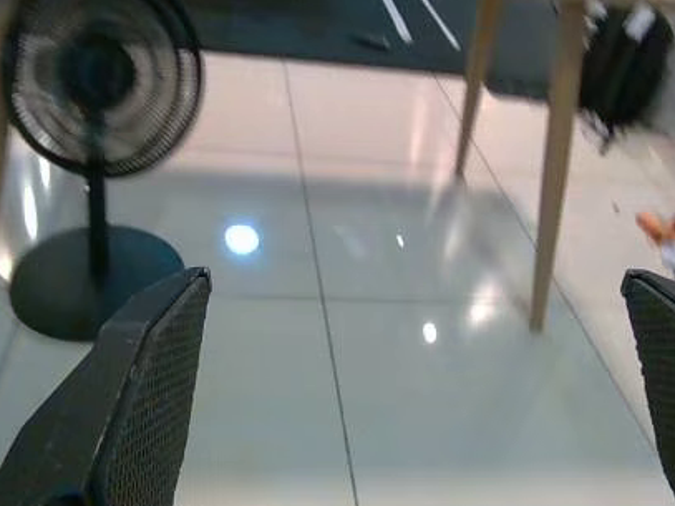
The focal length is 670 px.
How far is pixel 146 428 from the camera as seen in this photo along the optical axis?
0.263 feet

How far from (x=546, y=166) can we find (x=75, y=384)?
1.146m

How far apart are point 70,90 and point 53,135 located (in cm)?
6.7

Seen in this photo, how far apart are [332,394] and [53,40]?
26.36 inches

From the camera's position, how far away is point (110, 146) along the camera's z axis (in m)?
0.965

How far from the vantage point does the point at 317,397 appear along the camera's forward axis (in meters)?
1.086

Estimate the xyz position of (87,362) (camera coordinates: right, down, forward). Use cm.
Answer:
(-3.1, 1.4, 8.5)

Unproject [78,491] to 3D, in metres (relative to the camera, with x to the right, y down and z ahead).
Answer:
(-0.025, 0.023, 0.067)

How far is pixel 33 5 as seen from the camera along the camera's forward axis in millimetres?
857

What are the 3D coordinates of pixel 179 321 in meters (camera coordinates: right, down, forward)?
(-0.022, 0.009, 0.094)

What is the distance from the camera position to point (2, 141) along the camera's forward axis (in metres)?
0.955

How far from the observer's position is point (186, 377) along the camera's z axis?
3.82 inches

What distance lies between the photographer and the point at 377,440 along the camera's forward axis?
104.3cm

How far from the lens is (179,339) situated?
9.3 centimetres

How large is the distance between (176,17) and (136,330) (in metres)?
0.939

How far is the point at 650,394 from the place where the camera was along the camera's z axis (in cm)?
10.3
